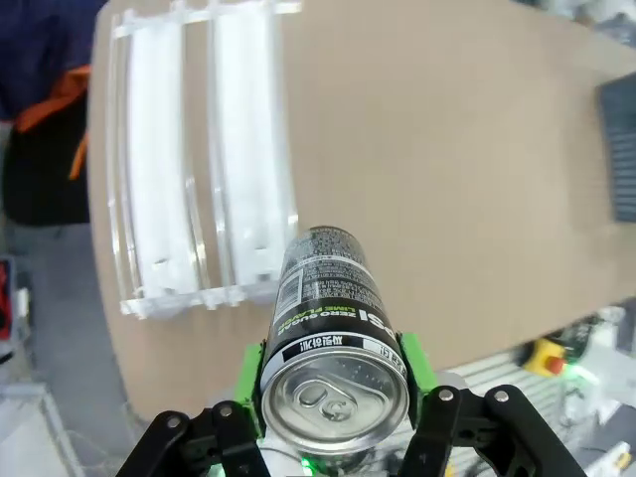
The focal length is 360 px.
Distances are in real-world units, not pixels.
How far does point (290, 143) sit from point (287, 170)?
34 mm

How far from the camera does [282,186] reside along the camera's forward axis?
0.42m

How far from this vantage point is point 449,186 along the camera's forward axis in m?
0.47

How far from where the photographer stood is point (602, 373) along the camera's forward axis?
0.65 metres

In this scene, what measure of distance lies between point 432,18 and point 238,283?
1.540 ft

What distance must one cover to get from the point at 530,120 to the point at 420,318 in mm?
366

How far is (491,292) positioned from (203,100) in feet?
1.59

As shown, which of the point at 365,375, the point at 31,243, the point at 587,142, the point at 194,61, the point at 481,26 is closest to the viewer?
the point at 365,375

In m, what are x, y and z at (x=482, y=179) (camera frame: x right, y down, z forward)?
(0.229, -0.114, 0.483)

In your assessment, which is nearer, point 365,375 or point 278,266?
point 365,375

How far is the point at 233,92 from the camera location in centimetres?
39.7

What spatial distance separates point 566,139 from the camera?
511mm

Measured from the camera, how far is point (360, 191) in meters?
0.45

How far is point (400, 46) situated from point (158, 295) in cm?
46.0

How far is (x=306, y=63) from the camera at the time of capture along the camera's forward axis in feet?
1.36

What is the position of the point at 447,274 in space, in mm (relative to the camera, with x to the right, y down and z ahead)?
(173, 25, 489)

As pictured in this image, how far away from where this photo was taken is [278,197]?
0.42 metres

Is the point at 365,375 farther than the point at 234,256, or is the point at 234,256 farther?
the point at 234,256

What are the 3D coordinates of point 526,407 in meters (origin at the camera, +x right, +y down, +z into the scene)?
(0.063, 0.047, 0.094)

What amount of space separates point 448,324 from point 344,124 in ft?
1.03

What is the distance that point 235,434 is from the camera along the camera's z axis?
0.312 feet

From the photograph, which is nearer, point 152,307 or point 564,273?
point 152,307

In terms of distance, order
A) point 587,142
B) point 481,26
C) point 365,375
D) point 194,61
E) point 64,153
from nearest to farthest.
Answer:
point 365,375
point 194,61
point 481,26
point 587,142
point 64,153
